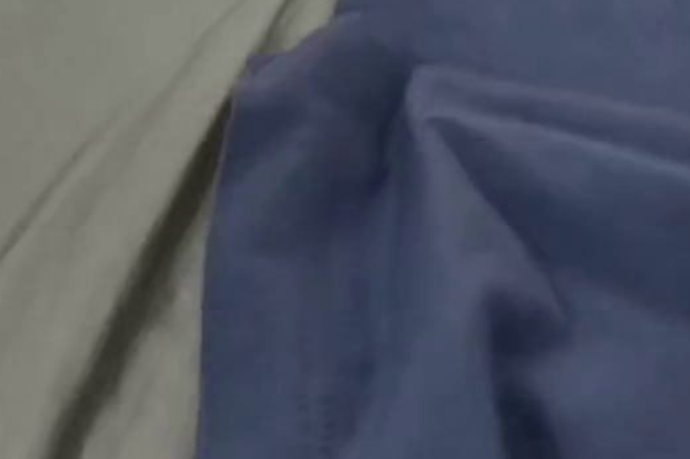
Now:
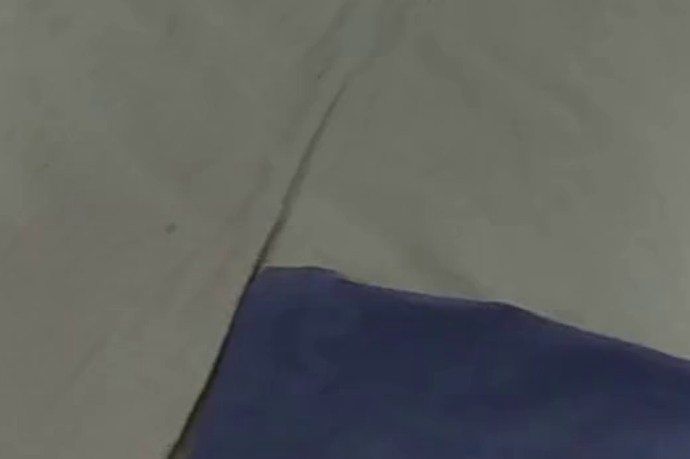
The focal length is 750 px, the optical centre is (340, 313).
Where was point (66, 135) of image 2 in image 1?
out of view
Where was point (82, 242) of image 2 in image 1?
out of view
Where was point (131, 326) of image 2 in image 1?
out of view
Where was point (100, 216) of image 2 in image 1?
out of view
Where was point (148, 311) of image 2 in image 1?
out of view
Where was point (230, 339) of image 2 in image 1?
out of view
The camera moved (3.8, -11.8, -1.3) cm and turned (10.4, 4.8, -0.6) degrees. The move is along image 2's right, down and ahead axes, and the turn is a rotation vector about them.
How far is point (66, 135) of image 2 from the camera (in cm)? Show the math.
Same point in image 1: out of view, so can't triangulate
Depth by eye ≈ 30.4 cm
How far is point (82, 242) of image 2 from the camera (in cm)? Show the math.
Same point in image 1: out of view, so can't triangulate
Depth by eye ≈ 26.8 cm
